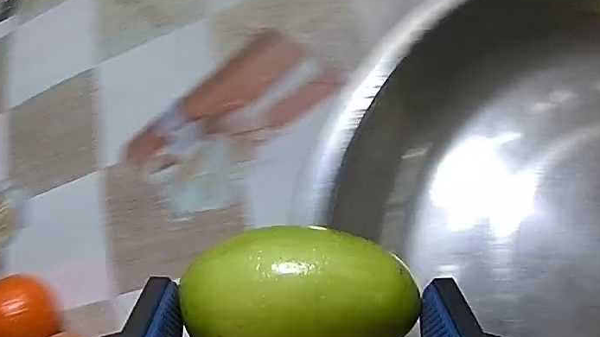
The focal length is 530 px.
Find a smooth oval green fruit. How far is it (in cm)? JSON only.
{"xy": [277, 302], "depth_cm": 10.4}
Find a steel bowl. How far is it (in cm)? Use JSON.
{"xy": [546, 142], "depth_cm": 18.1}
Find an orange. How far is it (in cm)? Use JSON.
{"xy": [18, 317], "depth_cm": 18.6}
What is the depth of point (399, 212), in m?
0.182
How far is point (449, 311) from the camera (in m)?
0.098
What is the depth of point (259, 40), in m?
0.237
